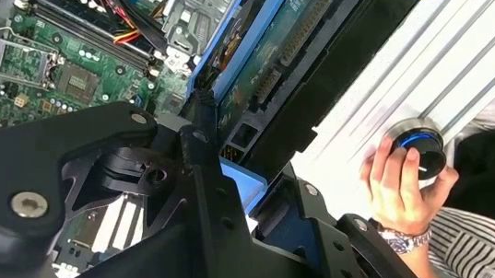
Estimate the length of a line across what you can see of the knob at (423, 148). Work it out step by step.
Physical size ≈ 7.3 cm
Endpoints: (398, 123), (442, 167)
Size in the image = √((442 − 398)² + (167 − 123)²) = 62 px
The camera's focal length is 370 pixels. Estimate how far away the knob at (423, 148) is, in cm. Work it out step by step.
Distance from the camera = focal length × physical size ÷ size in the image = 370 × 7.3 ÷ 62 = 43.6 cm
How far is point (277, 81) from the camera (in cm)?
11.6
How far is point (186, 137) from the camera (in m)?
0.114
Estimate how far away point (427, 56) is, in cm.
41.9
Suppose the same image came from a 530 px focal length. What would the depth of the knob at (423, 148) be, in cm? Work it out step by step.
Distance from the camera = focal length × physical size ÷ size in the image = 530 × 7.3 ÷ 62 = 62.4 cm
